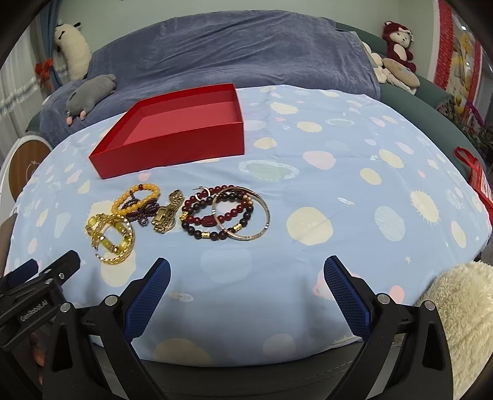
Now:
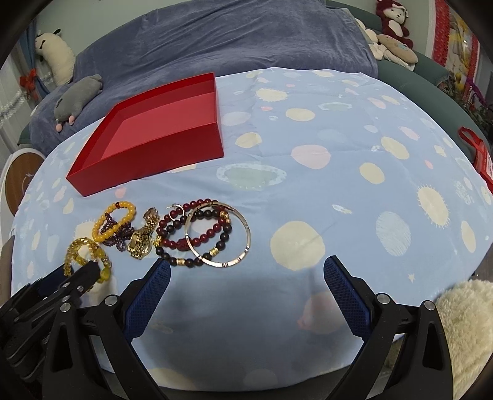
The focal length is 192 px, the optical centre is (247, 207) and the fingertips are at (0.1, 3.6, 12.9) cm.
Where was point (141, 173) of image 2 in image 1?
[164, 162]
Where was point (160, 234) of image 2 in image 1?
[187, 211]
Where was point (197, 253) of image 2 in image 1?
[222, 226]
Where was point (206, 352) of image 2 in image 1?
[226, 318]
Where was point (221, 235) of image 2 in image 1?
[244, 214]
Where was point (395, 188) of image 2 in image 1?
[390, 190]
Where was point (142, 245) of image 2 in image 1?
[167, 220]
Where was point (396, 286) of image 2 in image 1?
[395, 267]
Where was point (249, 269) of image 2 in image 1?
[268, 242]
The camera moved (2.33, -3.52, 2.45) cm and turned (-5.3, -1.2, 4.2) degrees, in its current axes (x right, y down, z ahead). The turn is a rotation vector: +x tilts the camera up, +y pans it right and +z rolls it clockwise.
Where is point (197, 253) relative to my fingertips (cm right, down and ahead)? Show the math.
Match in image 1: (222, 226)
Lens distortion: small
With the camera's turn undone = (222, 226) rotated by (5.3, 1.2, -4.2) degrees = (227, 210)
Disparity in y = 210 - 253 = -43 px
Pixels from centre = 210 - 207 = 3 px
Depth = (focal length · move down - pixels from centre · move ahead) / disparity = (192 · (-3.52) - 3 · 2.45) / (-43) = (-675.84 - 7.35) / (-43) = -683.19 / (-43) = 15.9 cm
Right of the camera ≈ -4.4 cm
Down from the camera ≈ 4.0 cm
Offset = (right, down, depth) - fingertips = (-4.4, 4.0, 15.9) - (0.1, 3.6, 12.9) = (-4.5, 0.4, 3.0) cm
Is that point where the fingertips would close? no
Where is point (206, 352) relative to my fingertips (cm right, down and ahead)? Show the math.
Match in image 1: (226, 318)
Lens distortion: too large to triangulate
Depth ≈ 11.1 cm
Right of the camera ≈ -3.1 cm
Down from the camera ≈ 10.9 cm
Offset = (right, down, depth) - fingertips = (-3.1, 10.9, 11.1) - (0.1, 3.6, 12.9) = (-3.2, 7.3, -1.8) cm
Is that point where the fingertips would close? no
